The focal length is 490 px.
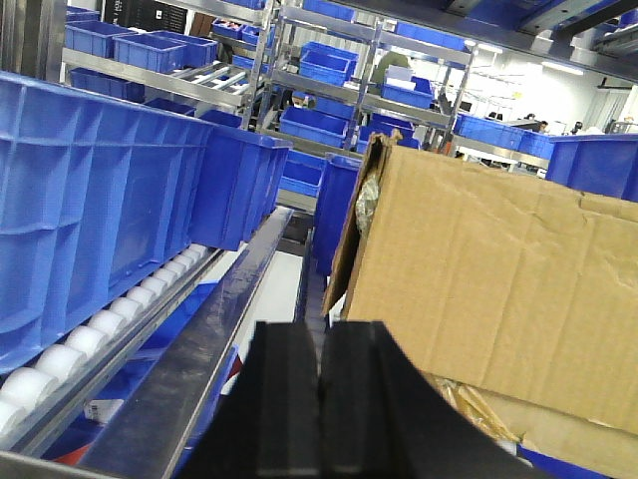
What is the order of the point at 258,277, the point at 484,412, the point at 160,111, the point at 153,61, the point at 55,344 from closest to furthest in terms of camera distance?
the point at 55,344 → the point at 484,412 → the point at 160,111 → the point at 258,277 → the point at 153,61

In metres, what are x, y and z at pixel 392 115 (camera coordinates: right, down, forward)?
(0.422, -0.638, 2.946)

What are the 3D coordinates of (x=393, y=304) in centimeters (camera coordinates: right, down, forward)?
(5.2, 5.9, 35.9)

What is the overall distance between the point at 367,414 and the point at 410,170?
279 millimetres

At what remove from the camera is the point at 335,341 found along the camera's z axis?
0.104m

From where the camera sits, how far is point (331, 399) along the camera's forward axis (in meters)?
0.088

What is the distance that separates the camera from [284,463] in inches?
2.79

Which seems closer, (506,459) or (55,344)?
(506,459)

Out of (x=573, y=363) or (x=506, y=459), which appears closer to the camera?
(x=506, y=459)

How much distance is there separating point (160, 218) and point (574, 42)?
0.838 m

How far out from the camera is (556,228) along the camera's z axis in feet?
1.121

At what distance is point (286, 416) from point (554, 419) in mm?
340

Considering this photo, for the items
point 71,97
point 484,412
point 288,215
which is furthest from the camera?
point 288,215

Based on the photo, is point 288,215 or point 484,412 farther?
point 288,215

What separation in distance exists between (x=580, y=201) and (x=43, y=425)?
361mm

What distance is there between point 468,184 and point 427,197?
0.095 feet

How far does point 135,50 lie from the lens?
8.788 feet

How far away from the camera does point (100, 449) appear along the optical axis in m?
0.220

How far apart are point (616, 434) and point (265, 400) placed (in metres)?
0.359

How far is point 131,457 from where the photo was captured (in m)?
0.220

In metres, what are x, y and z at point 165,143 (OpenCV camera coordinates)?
(-0.142, -0.073, 0.456)

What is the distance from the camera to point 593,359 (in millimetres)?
344

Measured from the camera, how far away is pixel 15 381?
289mm
